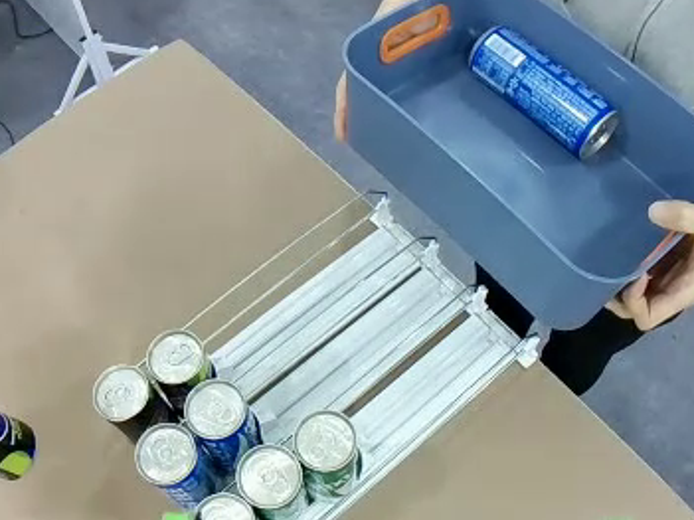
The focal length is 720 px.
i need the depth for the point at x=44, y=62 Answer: 218.6 cm
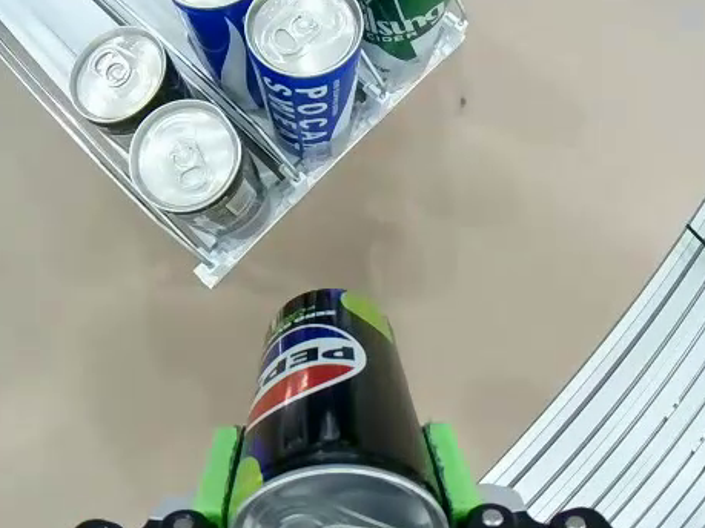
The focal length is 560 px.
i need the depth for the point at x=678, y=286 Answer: 51.0 cm
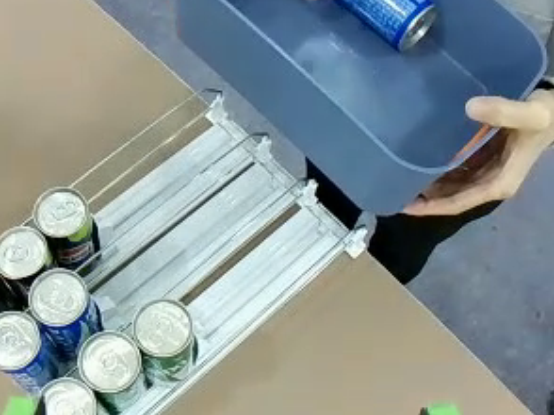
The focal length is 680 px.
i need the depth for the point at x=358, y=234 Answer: 74.0 cm
